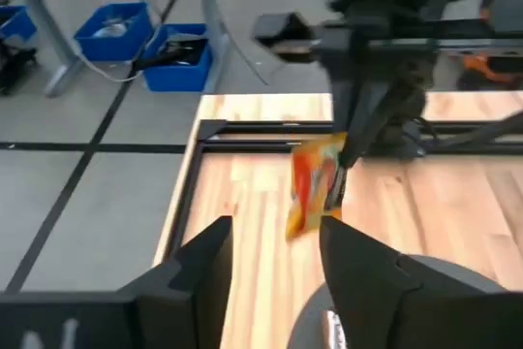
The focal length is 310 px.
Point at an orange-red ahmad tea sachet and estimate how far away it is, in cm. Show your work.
Location: (317, 200)
Opposite edges: (313, 229), (320, 140)
Size in pixels = √((320 - 313)² + (229 - 140)²) = 89 px
True size ≈ 5.6 cm
Distance from the camera = focal length · true size / size in pixels = 310 · 5.6 / 89 = 19.5 cm
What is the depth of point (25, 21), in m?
2.753
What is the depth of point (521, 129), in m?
0.583
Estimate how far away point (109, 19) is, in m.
2.651
